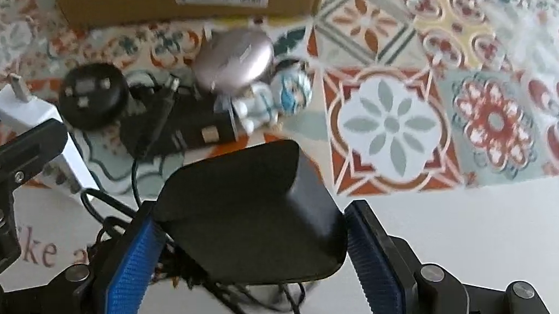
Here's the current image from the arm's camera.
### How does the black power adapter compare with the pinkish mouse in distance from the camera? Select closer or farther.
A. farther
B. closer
B.

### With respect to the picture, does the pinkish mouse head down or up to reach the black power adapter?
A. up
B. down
B.

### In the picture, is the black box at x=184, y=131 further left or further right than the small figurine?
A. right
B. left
B.

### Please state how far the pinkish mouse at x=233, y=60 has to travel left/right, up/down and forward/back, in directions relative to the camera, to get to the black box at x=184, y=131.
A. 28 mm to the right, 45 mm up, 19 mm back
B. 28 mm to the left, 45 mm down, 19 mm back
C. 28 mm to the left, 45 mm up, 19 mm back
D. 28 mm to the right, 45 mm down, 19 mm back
B.

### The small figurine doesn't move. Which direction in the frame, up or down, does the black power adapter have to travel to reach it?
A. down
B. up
B.

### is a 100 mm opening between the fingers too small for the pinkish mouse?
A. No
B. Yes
A.

